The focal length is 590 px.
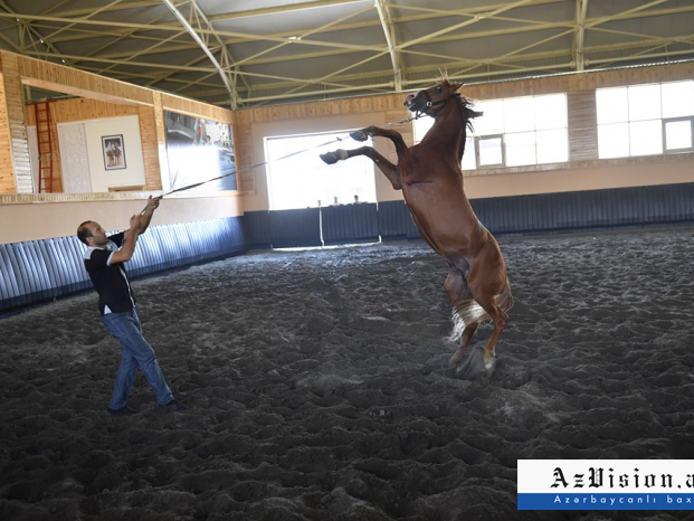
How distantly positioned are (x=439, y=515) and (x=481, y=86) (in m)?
16.0

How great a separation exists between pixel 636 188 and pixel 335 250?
28.6 feet

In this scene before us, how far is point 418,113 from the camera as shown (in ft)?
14.4

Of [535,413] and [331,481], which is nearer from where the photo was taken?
[331,481]

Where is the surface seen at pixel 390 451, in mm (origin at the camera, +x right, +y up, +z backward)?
(240, -1046, -3235)

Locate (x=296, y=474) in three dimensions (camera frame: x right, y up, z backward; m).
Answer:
(-0.26, -1.09, -3.02)

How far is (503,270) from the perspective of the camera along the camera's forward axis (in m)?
4.35

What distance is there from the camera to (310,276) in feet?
34.9

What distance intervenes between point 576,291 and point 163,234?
9.53 m

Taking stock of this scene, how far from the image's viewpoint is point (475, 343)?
5.34m

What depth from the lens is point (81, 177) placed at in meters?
16.6

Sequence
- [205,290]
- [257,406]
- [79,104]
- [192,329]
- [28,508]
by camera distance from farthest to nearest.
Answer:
[79,104] → [205,290] → [192,329] → [257,406] → [28,508]

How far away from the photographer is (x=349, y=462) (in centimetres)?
312

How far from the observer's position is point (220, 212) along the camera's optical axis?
687 inches

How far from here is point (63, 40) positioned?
18025 mm

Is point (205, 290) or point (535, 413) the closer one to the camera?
point (535, 413)

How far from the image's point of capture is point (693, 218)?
634 inches

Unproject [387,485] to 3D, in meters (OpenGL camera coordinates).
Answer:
(0.19, -1.08, -2.82)

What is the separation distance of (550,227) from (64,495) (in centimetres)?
1588

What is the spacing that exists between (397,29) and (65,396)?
1505 centimetres

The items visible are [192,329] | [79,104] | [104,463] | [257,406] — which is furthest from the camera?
[79,104]

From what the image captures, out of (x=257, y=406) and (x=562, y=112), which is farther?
(x=562, y=112)

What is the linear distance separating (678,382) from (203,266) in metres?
11.7
